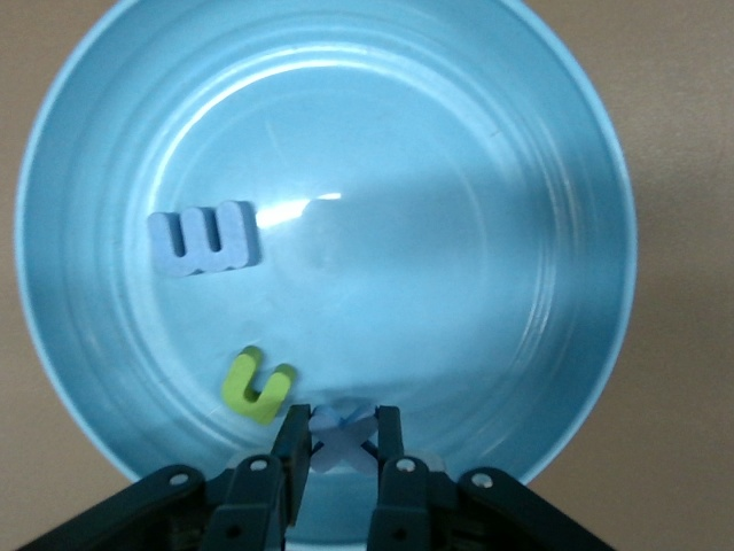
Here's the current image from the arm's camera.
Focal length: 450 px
Query: What's the 3D distance the point at (374, 37) to the point at (328, 421) (cm)? Leave out the unit.
Result: 12.9
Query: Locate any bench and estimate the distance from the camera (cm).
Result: not in the image
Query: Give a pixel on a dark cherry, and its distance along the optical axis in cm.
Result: not in this picture
Query: What's the z-distance of the point at (153, 147) from the camera (cm)? Leave out the unit.
Result: 15.8
Query: How far away does the small pale-blue letter @ (343, 436) sit from the point where this was shot (cm)? Leave out the unit.
Result: 14.8
